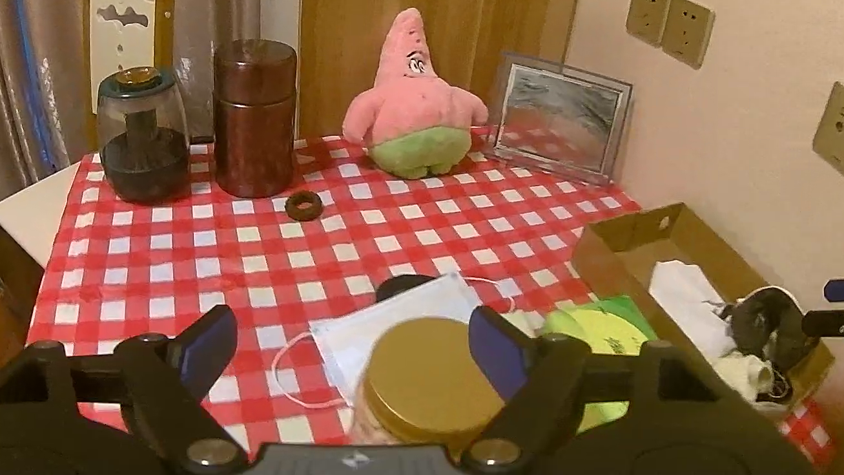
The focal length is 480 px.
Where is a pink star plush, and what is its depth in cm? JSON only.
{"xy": [412, 111], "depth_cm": 63.9}
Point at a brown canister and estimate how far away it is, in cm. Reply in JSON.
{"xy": [253, 117], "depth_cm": 58.1}
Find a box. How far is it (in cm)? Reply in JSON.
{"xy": [690, 234], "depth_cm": 56.1}
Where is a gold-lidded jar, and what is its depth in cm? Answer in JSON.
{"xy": [432, 389], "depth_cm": 26.6}
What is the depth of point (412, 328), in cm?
30.5
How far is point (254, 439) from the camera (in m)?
0.35
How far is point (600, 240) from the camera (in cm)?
49.5
